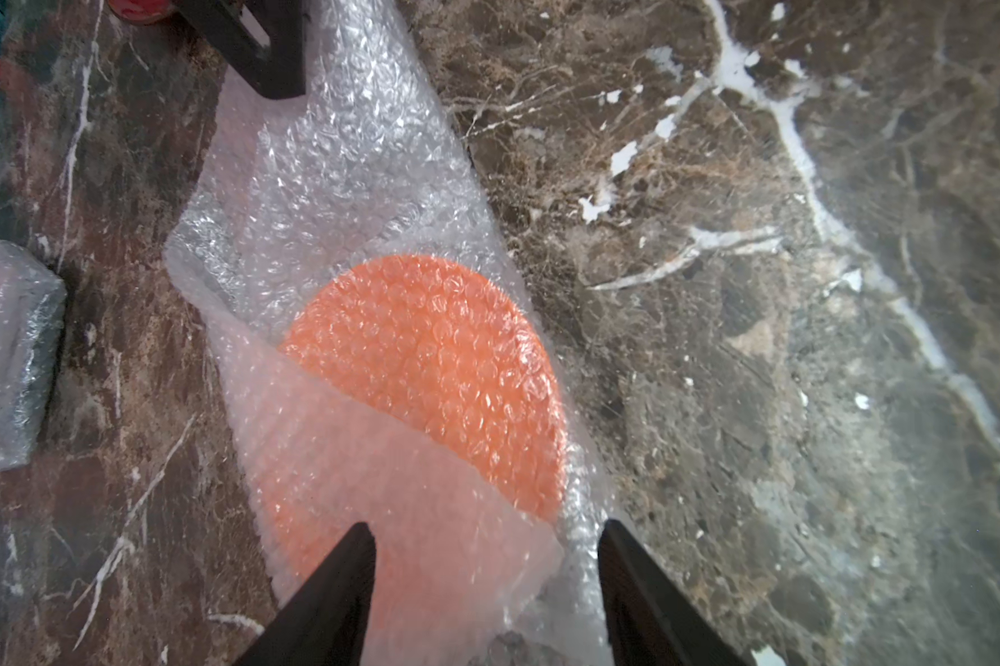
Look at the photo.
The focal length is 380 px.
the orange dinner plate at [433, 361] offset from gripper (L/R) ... left by 0.02 m
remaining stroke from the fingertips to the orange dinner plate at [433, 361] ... 0.07 m
